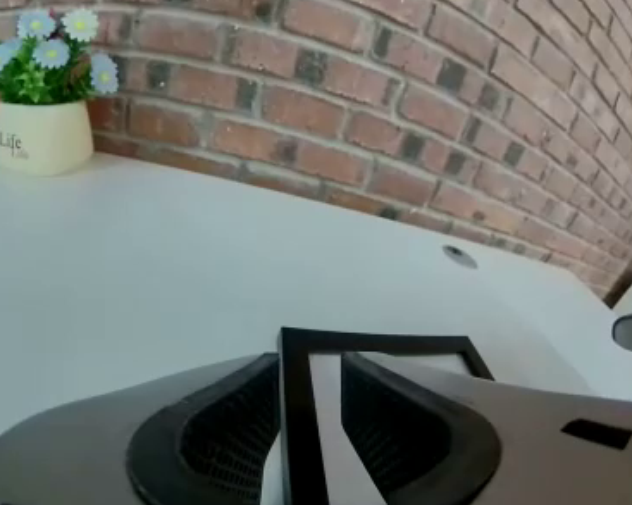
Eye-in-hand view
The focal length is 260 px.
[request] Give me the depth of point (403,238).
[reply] 35.2 centimeters.
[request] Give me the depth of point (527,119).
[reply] 33.6 centimeters.
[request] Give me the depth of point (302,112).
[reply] 30.9 centimeters.
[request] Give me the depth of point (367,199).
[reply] 39.4 centimeters.
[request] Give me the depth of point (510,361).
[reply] 20.9 centimeters.
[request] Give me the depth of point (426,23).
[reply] 25.0 centimeters.
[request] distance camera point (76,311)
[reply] 12.0 centimeters.
